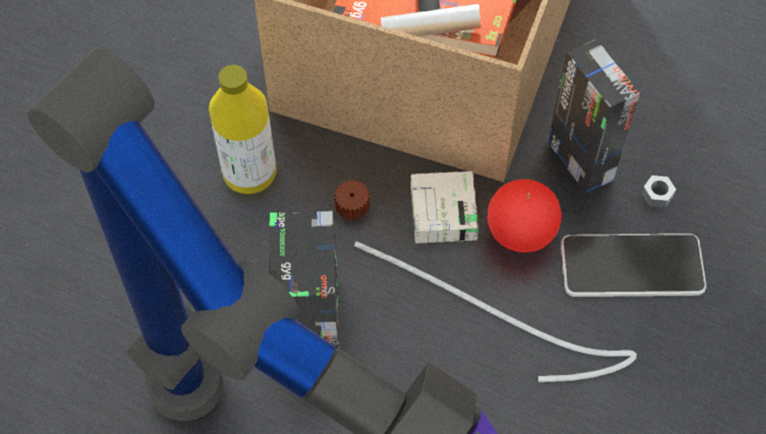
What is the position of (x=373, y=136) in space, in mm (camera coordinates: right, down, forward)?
(-11, -97, 1502)

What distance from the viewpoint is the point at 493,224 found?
140.2cm

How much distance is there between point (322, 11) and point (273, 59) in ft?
0.41

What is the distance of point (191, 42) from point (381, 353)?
491 mm

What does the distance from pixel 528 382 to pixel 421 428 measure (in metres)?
0.47

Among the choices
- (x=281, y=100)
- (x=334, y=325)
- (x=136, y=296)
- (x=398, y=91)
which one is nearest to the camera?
(x=136, y=296)

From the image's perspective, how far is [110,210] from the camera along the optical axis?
97.4 cm

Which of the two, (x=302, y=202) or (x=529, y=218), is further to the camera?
(x=302, y=202)

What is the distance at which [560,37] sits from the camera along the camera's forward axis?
1593 millimetres

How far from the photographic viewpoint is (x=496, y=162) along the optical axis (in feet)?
4.78

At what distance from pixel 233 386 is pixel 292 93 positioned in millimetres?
358

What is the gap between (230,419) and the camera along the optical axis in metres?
1.34

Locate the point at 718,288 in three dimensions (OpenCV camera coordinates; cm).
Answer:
(37.9, 8.1, 141.6)

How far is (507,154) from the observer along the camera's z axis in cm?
143.4

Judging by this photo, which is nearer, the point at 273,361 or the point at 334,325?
the point at 273,361

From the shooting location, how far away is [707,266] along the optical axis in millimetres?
1430

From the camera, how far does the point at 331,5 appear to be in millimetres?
1615
